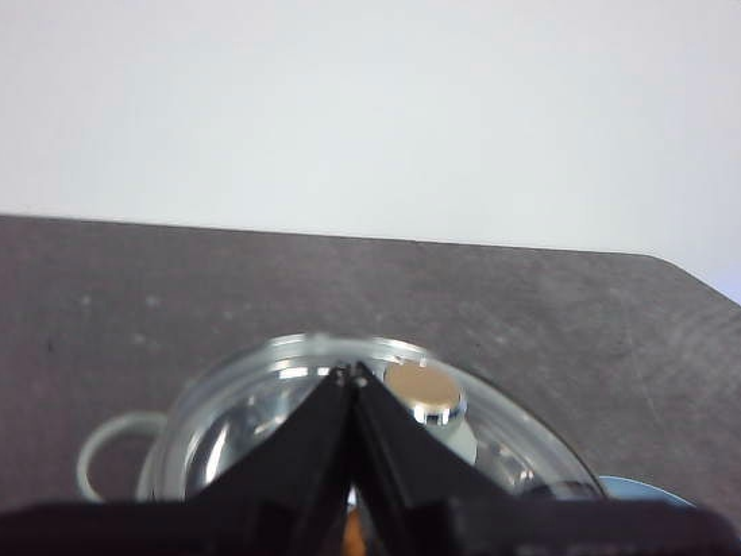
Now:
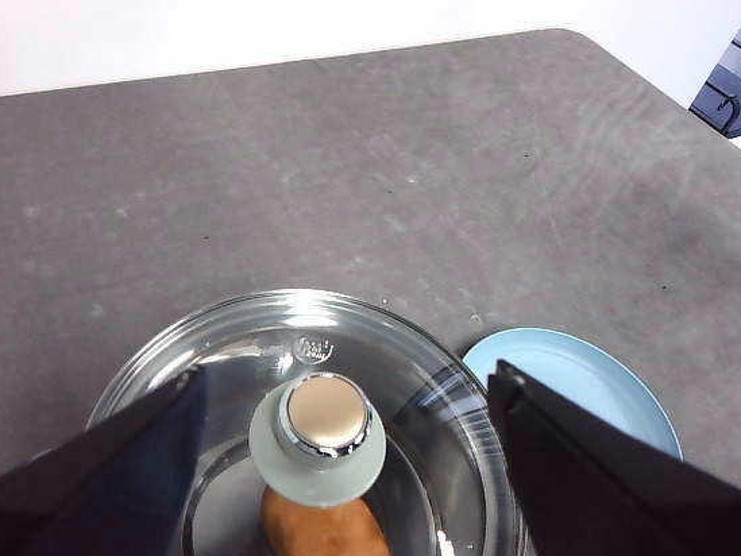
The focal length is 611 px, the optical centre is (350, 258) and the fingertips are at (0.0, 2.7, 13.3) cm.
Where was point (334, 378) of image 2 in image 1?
[429, 371]
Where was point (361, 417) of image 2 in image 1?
[451, 400]
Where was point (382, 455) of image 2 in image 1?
[471, 455]
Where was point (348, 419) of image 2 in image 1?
[441, 399]
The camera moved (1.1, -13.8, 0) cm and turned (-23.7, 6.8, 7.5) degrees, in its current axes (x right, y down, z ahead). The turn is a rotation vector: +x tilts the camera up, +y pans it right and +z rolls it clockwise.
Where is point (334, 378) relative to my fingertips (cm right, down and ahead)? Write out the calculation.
Match in image 1: (429, 371)
Lens distortion: small
With the camera's turn undone = (429, 371) rotated by (23.7, -6.8, -7.5) degrees = (353, 108)
Shift in y = 108 - 378 = -270 px
Pixels from centre = 108 - 258 = -150 px
Depth = (focal length * move down - pixels from centre * move ahead) / shift = (611 * (-13.8) - (-150) * 0) / (-270) = (-8431.8 - 0) / (-270) = -8431.8 / (-270) = 31.2 cm
Right of the camera = (x - centre x) * depth / focal length = (334 - 350) * 31.2 / 611 = -0.8 cm
Down from the camera = (y - centre y) * depth / focal length = (378 - 258) * 31.2 / 611 = 6.1 cm
Offset = (right, down, depth) - fingertips = (-0.8, 6.1, 31.2) - (0.0, 2.7, 13.3) = (-0.8, 3.4, 17.9) cm
If I closed now, would that point be between the fingertips? no
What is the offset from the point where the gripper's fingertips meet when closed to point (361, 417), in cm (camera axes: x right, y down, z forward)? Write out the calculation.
Match in image 1: (451, 400)
Lens distortion: small
With the camera's turn undone = (451, 400) rotated by (23.7, -6.8, -7.5) degrees = (377, 134)
Shift in y = 134 - 417 = -283 px
Pixels from centre = 134 - 258 = -124 px
Depth = (focal length * move down - pixels from centre * move ahead) / shift = (611 * (-13.8) - (-124) * 0) / (-283) = (-8431.8 - 0) / (-283) = -8431.8 / (-283) = 29.8 cm
Right of the camera = (x - centre x) * depth / focal length = (361 - 350) * 29.8 / 611 = 0.5 cm
Down from the camera = (y - centre y) * depth / focal length = (417 - 258) * 29.8 / 611 = 7.8 cm
Offset = (right, down, depth) - fingertips = (0.5, 7.8, 29.8) - (0.0, 2.7, 13.3) = (0.5, 5.1, 16.5) cm
If I closed now, would that point be between the fingertips? no
